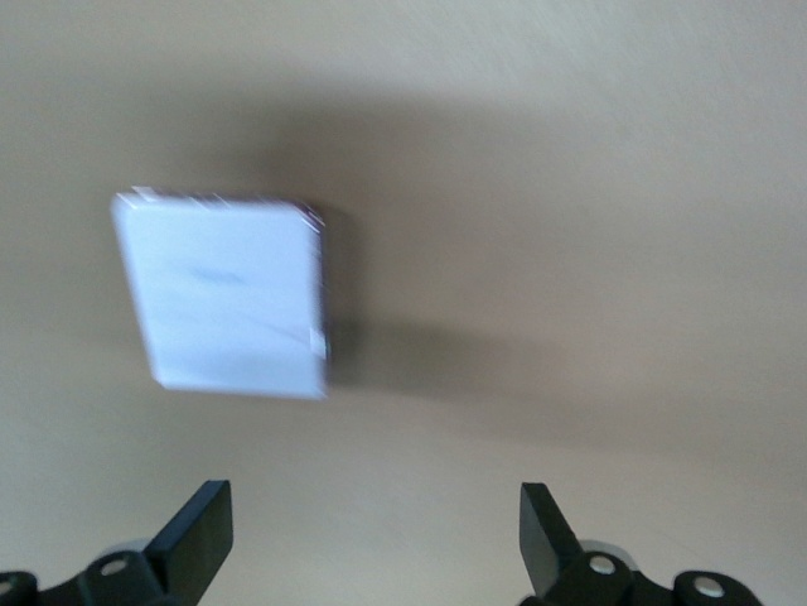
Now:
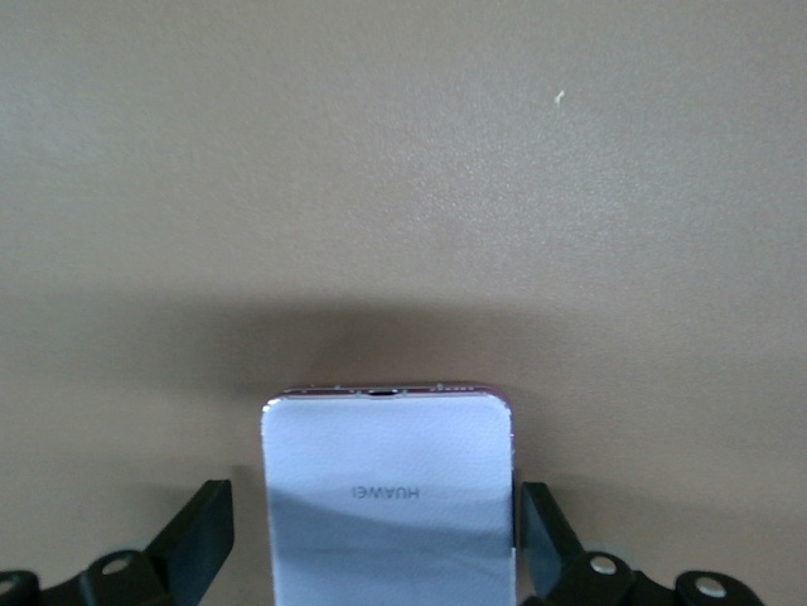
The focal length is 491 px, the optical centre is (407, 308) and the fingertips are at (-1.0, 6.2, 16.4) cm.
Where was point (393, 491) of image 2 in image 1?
[224, 277]
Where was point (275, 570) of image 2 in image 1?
[146, 323]
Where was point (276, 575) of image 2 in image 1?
[149, 329]
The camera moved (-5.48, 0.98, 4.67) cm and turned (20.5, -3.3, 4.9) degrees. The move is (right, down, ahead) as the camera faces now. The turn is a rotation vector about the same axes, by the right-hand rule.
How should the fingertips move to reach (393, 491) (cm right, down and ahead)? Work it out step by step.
In image 1: (224, 277)
Lens distortion: small
Without the rotation = (224, 277) rotated by (-20.5, 3.3, -4.9) degrees = (254, 471)
Parallax in x = 254 − 393 = -139 px
Pixels from centre = 254 − 407 = -153 px
Depth = (focal length × move right − pixels from centre × move ahead) / parallax = (491 × (-5.48) − (-153) × 4.67) / (-139) = (-2690.68 − (-714.51)) / (-139) = -1976.17 / (-139) = 14.2 cm
Right of the camera = (x − centre x) × depth / focal length = (393 − 407) × 14.2 / 491 = -0.4 cm
Down from the camera = (y − centre y) × depth / focal length = (491 − 308) × 14.2 / 491 = 5.3 cm
From the fingertips = (right, down, depth) − fingertips = (-0.4, 5.3, 14.2) − (-1.0, 6.2, 16.4) = (0.6, -0.9, -2.2) cm
Would the fingertips close on that exact spot? maybe
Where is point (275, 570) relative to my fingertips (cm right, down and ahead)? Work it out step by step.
In image 1: (146, 323)
Lens distortion: small
Without the rotation = (146, 323) rotated by (-20.5, 3.3, -4.9) degrees = (171, 529)
Parallax in x = 171 − 275 = -104 px
Pixels from centre = 171 − 407 = -236 px
Depth = (focal length × move right − pixels from centre × move ahead) / parallax = (491 × (-5.48) − (-236) × 4.67) / (-104) = (-2690.68 − (-1102.12)) / (-104) = -1588.56 / (-104) = 15.3 cm
Right of the camera = (x − centre x) × depth / focal length = (275 − 407) × 15.3 / 491 = -4.1 cm
Down from the camera = (y − centre y) × depth / focal length = (570 − 308) × 15.3 / 491 = 8.2 cm
From the fingertips = (right, down, depth) − fingertips = (-4.1, 8.2, 15.3) − (-1.0, 6.2, 16.4) = (-3.1, 2.0, -1.1) cm
Would the fingertips close on that exact spot? no
